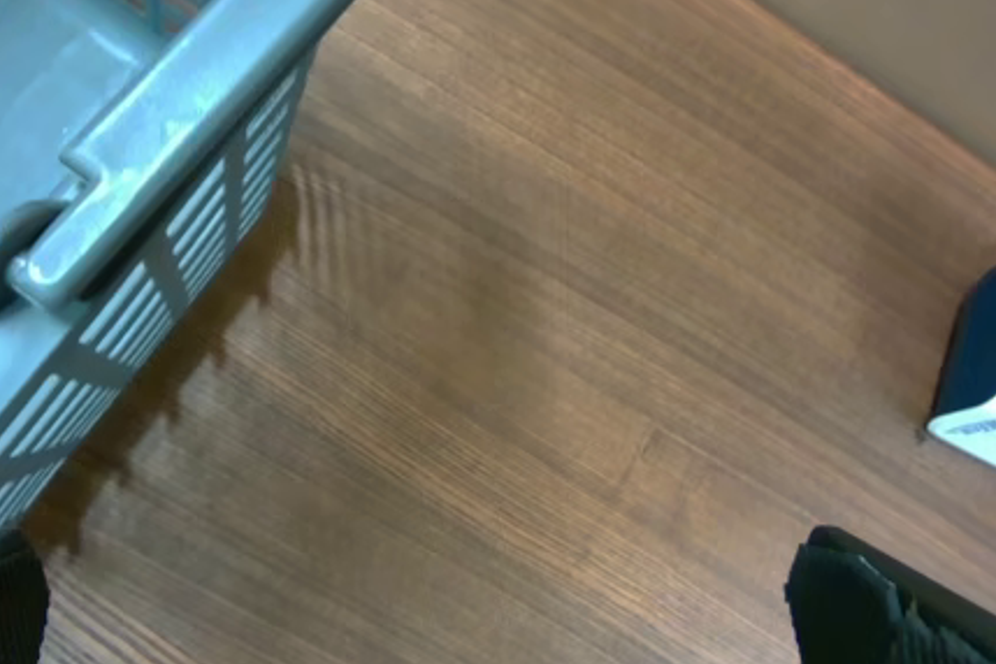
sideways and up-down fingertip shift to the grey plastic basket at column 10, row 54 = Left: 20.1 centimetres, up: 2.0 centimetres
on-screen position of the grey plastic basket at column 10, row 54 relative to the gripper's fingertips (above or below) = Above
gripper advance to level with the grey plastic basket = 31.1 centimetres
